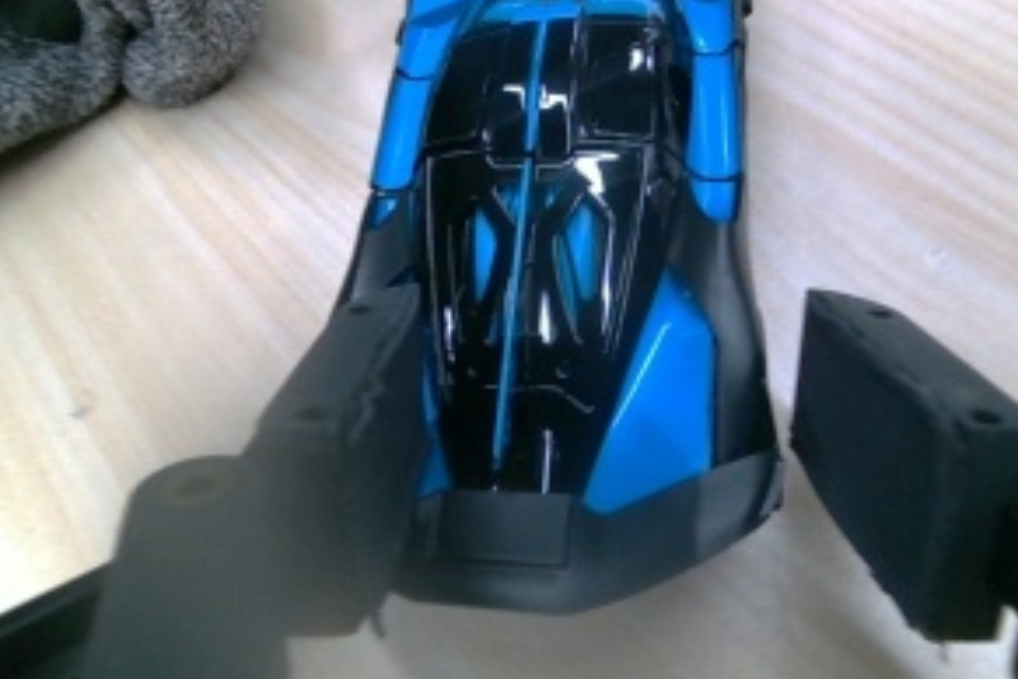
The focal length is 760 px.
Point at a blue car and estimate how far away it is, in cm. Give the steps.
Pixel: (554, 211)
Edges: (356, 259), (740, 236)
Size in pixels = √((740 − 356)² + (259 − 236)²) = 385 px
Physical size ≈ 5.0 cm
Distance from the camera = focal length × physical size / size in pixels = 760 × 5.0 / 385 = 9.9 cm
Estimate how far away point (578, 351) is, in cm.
8.8
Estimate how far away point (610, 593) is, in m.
0.081
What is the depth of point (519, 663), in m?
0.115
